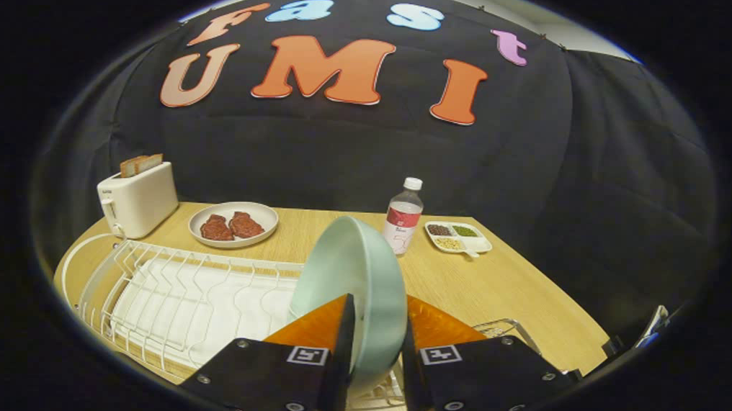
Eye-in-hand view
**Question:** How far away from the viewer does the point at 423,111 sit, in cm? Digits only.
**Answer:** 57.5

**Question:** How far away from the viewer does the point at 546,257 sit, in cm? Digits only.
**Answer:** 74.2

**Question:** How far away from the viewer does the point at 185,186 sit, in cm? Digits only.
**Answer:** 57.4

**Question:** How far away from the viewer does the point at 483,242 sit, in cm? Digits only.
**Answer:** 52.3

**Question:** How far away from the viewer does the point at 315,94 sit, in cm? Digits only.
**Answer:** 52.3

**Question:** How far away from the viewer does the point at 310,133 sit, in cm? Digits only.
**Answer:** 57.0

